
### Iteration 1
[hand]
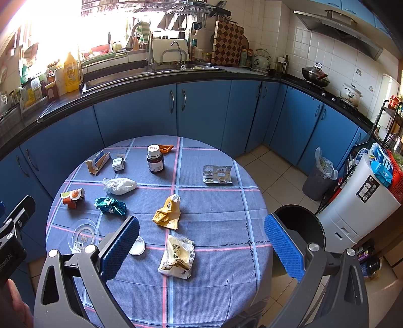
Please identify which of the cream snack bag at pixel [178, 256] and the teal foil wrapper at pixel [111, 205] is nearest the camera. the cream snack bag

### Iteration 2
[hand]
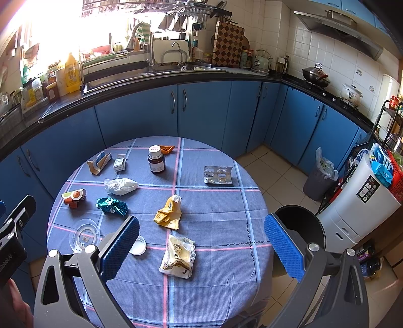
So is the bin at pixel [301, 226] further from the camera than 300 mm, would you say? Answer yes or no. yes
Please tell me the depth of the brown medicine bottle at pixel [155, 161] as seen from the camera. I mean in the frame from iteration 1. 374 mm
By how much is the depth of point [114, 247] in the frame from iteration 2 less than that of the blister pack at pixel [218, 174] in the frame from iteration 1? 334 mm
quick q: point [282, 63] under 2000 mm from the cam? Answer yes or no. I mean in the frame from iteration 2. yes
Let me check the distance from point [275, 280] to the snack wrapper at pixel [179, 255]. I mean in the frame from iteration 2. 814 mm
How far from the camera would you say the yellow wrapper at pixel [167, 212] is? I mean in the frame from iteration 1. 303 mm
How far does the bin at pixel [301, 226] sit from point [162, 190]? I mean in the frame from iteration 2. 490 mm
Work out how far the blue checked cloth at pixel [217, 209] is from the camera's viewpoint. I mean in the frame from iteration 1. 335 mm
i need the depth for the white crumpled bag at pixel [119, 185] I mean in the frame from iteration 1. 333 mm
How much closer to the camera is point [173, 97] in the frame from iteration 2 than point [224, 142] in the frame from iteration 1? 491 mm
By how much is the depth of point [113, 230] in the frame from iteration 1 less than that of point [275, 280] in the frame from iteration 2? 396 mm
